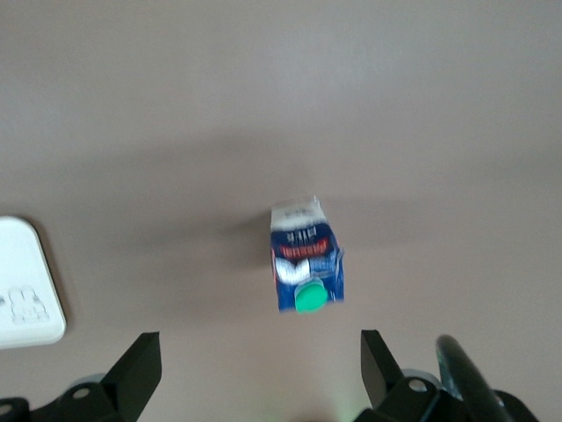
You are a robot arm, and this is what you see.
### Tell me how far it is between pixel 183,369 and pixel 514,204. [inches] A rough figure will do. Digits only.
25

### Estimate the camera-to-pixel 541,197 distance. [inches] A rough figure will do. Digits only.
21

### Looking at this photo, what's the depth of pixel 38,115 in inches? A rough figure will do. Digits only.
18

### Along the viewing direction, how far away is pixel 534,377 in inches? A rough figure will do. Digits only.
25

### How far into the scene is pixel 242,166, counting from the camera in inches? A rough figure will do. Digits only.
20

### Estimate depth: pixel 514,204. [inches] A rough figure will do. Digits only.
21

